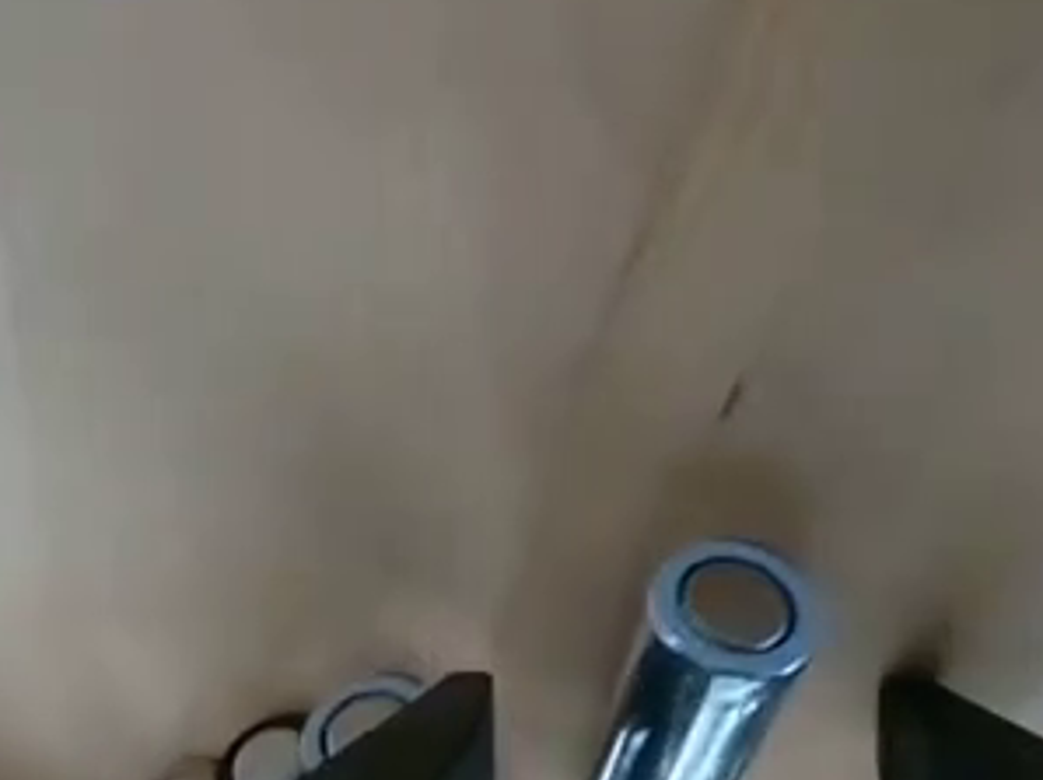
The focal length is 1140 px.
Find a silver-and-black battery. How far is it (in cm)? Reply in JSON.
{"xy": [726, 645], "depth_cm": 9.4}
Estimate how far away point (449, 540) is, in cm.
10.4
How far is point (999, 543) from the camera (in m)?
0.090
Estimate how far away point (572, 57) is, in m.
0.069
